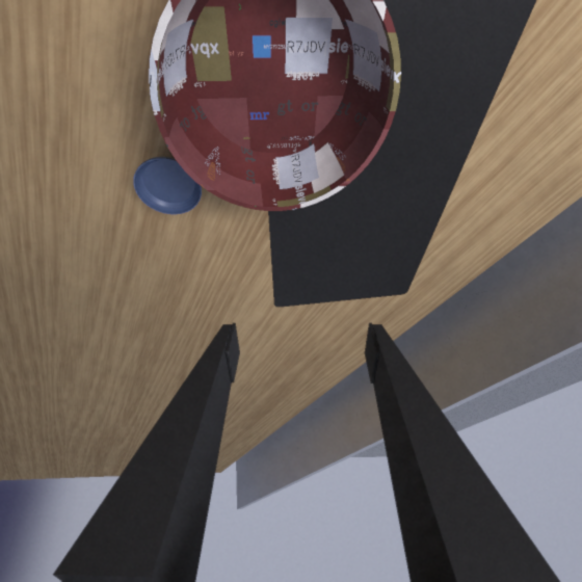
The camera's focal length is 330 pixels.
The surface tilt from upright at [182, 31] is 23°.
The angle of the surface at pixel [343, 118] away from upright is 26°.
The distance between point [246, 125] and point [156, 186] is 118 mm.
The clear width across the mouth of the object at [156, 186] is 64 mm.
